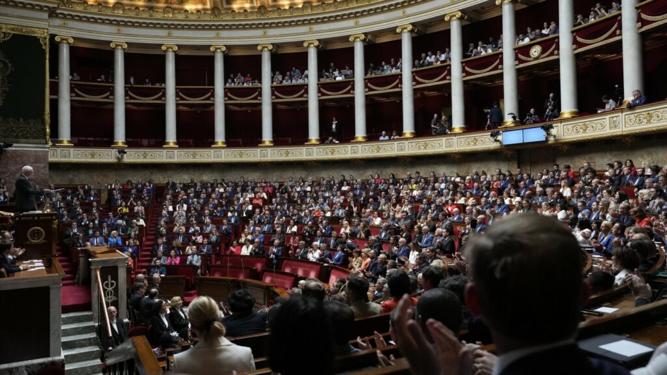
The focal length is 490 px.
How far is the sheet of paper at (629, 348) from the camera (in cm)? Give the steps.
Edge pixels: (598, 346), (653, 349)
Physical span: about 25.5 cm
Span in pixels = sqrt((653 - 598)^2 + (349 - 346)^2) = 55 px
Depth = focal length * physical span / span in pixels = 490 * 25.5 / 55 = 227.2 cm
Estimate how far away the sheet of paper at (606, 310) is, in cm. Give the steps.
Edge pixels: (594, 309), (619, 309)
Physical span: about 20.0 cm
Span in pixels = 619 - 594 = 25 px
Depth = focal length * physical span / span in pixels = 490 * 20.0 / 25 = 392.0 cm
